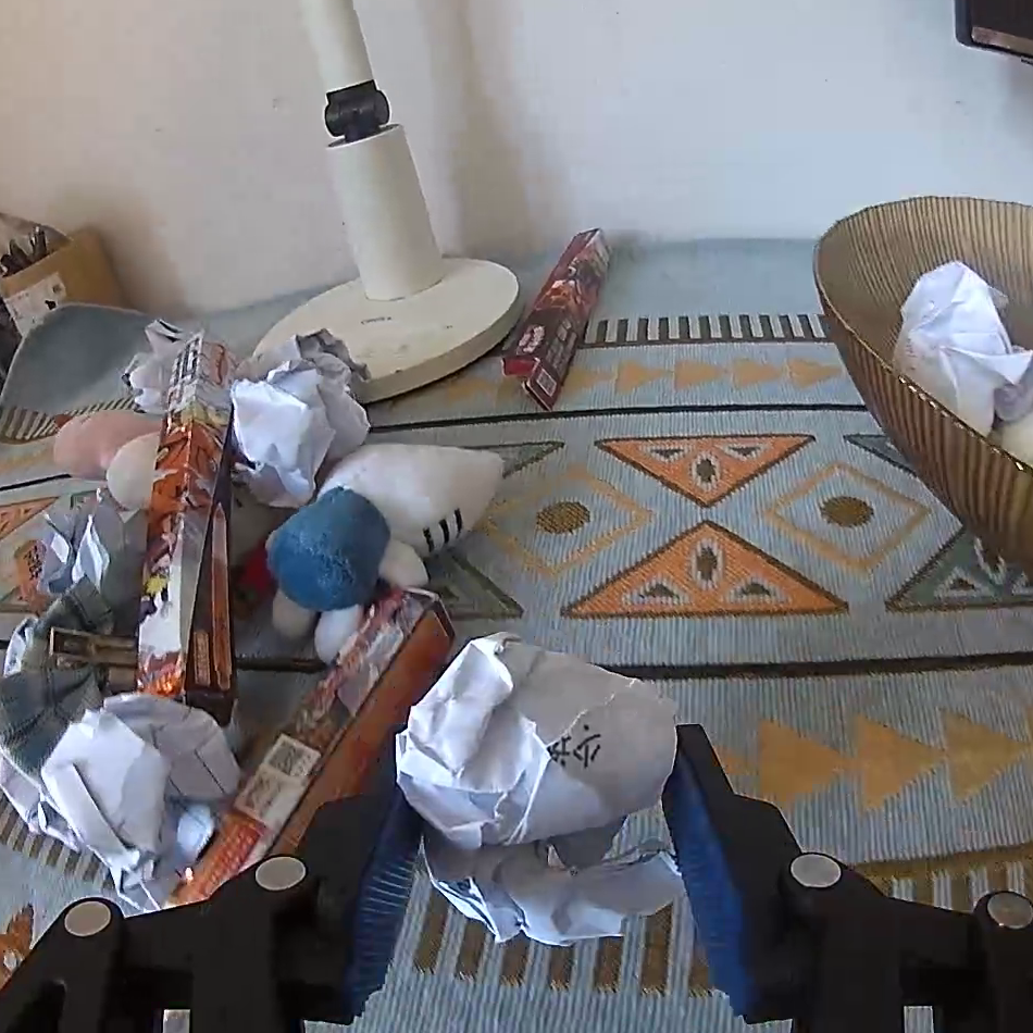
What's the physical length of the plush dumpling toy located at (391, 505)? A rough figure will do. 8 centimeters
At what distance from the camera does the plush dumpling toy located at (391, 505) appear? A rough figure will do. 20 centimeters
